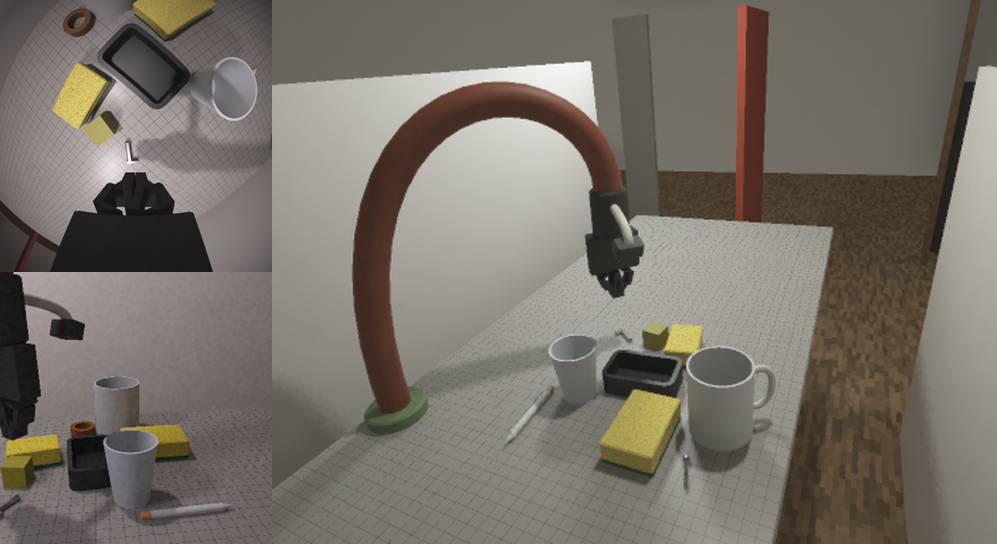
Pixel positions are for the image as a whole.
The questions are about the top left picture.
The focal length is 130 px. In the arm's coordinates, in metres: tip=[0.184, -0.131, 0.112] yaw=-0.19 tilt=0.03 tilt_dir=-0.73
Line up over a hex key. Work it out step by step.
Hex key: at (129, 153)
Where the gripper would land: (137, 141)
Error right in the image ≈ -0.015 m
Error up in the image ≈ -0.019 m
Image right, in the arm's axes = (cos(yaw), sin(yaw)) = (cos(-0.19), sin(-0.19)) = (0.982, -0.189)
Image up, in the arm's axes = (-sin(yaw), cos(yaw)) = (0.189, 0.982)
Move = error right × image right + error up × image up = -0.015 × (0.982, -0.189) + (-0.019) × (0.189, 0.982) = (-0.018, -0.016) m
Goal = tip + move = (0.184, -0.131) + (-0.018, -0.016) = (0.166, -0.147) m
Length of the move = √((-0.018)² + (-0.016)²) = 0.024 m
Lined up before the move (within 0.02 m)? 0.024 ≥ 0.02, so no
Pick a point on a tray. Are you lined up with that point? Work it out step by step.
Tray: at (143, 65)
Where the gripper would land: (137, 141)
Error right in the image ≈ 0.012 m
Error up in the image ≈ 0.127 m
Image right, in the arm's axes = (cos(yaw), sin(yaw)) = (cos(-0.19), sin(-0.19)) = (0.982, -0.189)
Image up, in the arm's axes = (-sin(yaw), cos(yaw)) = (0.189, 0.982)
Move = error right × image right + error up × image up = 0.012 × (0.982, -0.189) + 0.127 × (0.189, 0.982) = (0.036, 0.122) m
Goal = tip + move = (0.184, -0.131) + (0.036, 0.122) = (0.220, -0.009) m
Length of the move = √(0.036² + 0.122²) = 0.127 m
Lined up (within 0.02 m)? 0.127 ≥ 0.02, so no
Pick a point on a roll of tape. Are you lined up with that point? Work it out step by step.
Roll of tape: at (73, 18)
Where the gripper would land: (137, 141)
Error right in the image ≈ -0.106 m
Error up in the image ≈ 0.229 m
Image right, in the arm's axes = (cos(yaw), sin(yaw)) = (cos(-0.19), sin(-0.19)) = (0.982, -0.189)
Image up, in the arm's axes = (-sin(yaw), cos(yaw)) = (0.189, 0.982)
Move = error right × image right + error up × image up = -0.106 × (0.982, -0.189) + 0.229 × (0.189, 0.982) = (-0.061, 0.245) m
Goal = tip + move = (0.184, -0.131) + (-0.061, 0.245) = (0.123, 0.114) m
Length of the move = √((-0.061)² + 0.245²) = 0.252 m
Lined up (within 0.02 m)? 0.252 ≥ 0.02, so no
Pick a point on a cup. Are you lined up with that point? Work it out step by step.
Cup: at (226, 88)
Where the gripper would land: (137, 141)
Error right in the image ≈ 0.140 m
Error up in the image ≈ 0.099 m
Image right, in the arm's axes = (cos(yaw), sin(yaw)) = (cos(-0.19), sin(-0.19)) = (0.982, -0.189)
Image up, in the arm's axes = (-sin(yaw), cos(yaw)) = (0.189, 0.982)
Move = error right × image right + error up × image up = 0.140 × (0.982, -0.189) + 0.099 × (0.189, 0.982) = (0.156, 0.071) m
Goal = tip + move = (0.184, -0.131) + (0.156, 0.071) = (0.340, -0.060) m
Length of the move = √(0.156² + 0.071²) = 0.171 m
Lined up (within 0.02 m)? 0.171 ≥ 0.02, so no
